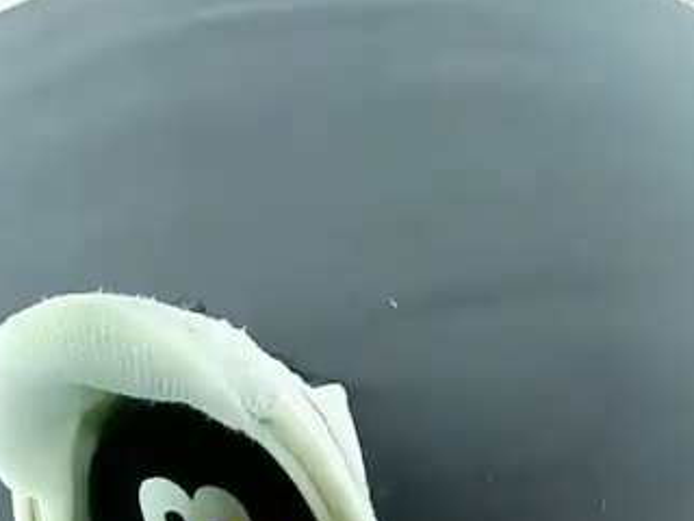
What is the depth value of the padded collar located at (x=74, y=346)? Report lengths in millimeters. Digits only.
55
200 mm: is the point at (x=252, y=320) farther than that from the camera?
No
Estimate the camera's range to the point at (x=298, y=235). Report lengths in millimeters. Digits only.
191
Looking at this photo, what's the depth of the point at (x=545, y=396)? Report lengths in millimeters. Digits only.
169
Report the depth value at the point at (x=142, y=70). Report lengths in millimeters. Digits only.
236
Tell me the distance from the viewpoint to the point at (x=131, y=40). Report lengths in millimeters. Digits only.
251
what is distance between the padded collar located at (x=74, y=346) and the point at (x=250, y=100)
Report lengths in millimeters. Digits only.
195
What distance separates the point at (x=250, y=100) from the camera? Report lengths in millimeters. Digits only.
225
